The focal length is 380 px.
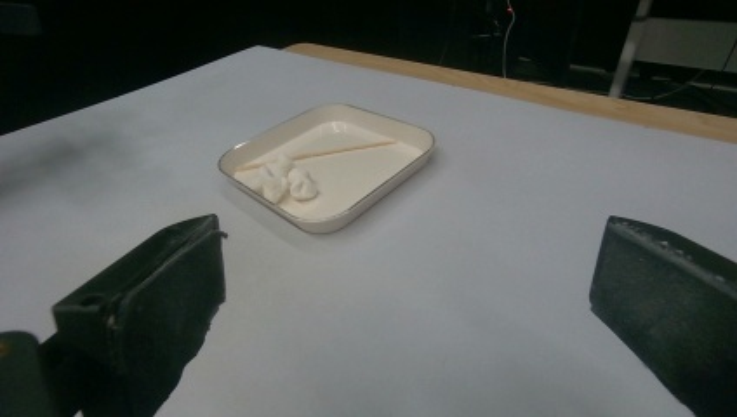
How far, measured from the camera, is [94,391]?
57mm

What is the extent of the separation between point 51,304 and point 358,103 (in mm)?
332

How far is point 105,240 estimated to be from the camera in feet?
0.955

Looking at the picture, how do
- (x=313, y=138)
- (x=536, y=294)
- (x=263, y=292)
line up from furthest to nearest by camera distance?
(x=313, y=138), (x=263, y=292), (x=536, y=294)

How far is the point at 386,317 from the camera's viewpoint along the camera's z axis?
0.697ft

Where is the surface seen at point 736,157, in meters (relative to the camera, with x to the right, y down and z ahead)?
(0.283, -0.039, 0.289)

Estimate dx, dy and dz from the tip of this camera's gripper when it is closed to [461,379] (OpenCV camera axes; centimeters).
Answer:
(3.6, 7.6, 6.8)

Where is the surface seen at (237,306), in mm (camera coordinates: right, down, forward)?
(-79, 60, 229)

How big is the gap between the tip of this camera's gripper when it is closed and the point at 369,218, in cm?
16.7

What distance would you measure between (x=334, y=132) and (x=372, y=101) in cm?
8.2

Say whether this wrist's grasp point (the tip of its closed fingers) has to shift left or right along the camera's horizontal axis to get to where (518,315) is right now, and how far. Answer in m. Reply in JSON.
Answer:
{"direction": "right", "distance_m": 0.073}

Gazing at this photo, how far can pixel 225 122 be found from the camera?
43.3 cm

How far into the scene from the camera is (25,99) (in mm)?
746

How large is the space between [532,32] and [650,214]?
5.486 ft

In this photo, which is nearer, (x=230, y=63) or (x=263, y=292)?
(x=263, y=292)

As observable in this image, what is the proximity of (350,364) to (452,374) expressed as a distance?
0.168ft

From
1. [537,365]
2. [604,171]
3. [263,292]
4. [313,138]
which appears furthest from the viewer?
[313,138]

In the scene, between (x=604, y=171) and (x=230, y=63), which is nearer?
(x=604, y=171)

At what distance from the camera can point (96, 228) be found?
0.304 metres

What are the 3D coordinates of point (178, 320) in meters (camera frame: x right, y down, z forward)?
(-0.035, 0.021, 0.069)

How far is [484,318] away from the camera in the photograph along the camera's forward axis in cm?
20.5

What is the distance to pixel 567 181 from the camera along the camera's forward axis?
0.289 m

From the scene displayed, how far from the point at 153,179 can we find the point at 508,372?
1.100 feet

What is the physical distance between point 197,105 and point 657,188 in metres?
0.494

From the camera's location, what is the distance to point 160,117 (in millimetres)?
467

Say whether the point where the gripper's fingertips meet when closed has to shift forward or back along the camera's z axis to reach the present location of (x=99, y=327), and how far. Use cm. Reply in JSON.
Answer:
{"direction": "back", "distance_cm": 5.8}

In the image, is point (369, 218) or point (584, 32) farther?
point (584, 32)
